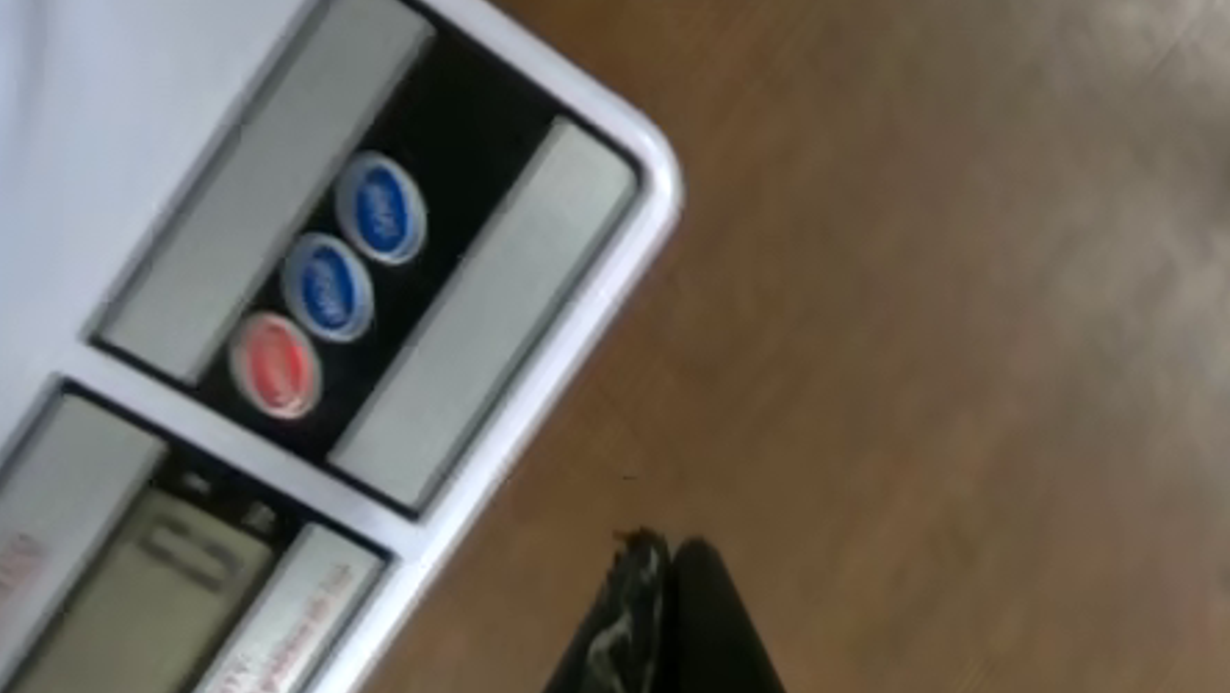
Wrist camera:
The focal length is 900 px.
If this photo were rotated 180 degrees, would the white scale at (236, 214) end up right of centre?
Yes.
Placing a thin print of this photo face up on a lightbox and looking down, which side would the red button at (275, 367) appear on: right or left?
Left.
